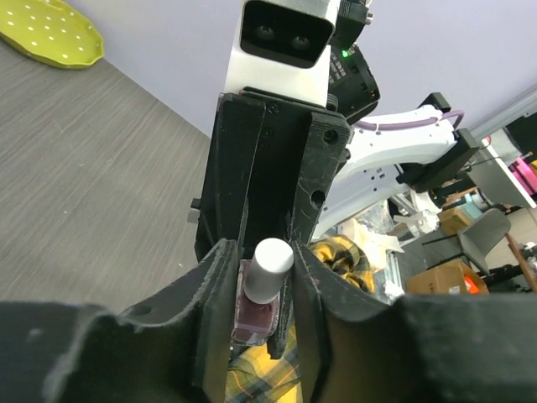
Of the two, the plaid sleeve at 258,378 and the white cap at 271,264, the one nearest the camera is the white cap.
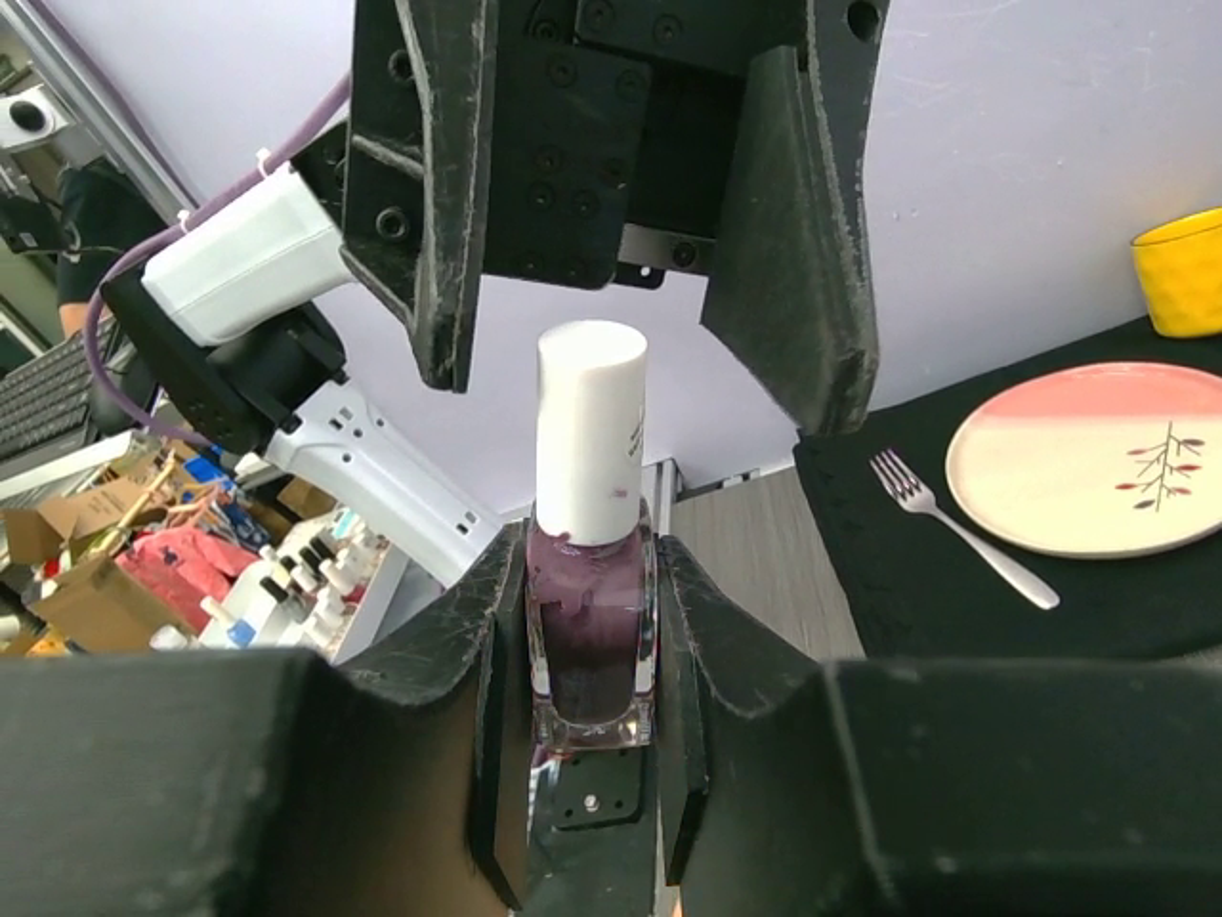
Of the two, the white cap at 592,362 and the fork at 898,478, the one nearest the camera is the white cap.
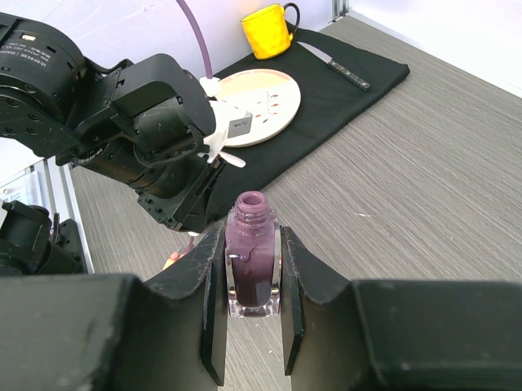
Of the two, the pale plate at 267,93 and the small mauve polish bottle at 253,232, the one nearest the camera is the small mauve polish bottle.
